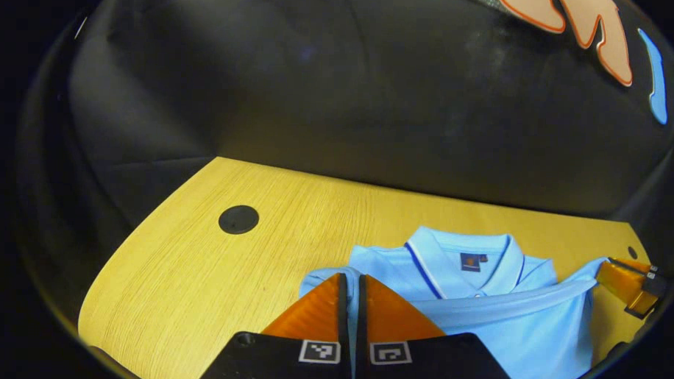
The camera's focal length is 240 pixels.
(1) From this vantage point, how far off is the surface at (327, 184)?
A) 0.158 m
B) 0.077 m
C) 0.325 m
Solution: C
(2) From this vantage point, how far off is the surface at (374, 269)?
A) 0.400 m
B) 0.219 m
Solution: B
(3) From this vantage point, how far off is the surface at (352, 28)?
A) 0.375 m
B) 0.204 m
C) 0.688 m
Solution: B
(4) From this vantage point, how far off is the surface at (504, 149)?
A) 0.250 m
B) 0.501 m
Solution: A
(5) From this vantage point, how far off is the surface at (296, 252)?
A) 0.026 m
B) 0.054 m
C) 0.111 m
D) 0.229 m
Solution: D
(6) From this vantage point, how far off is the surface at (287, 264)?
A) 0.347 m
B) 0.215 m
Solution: B
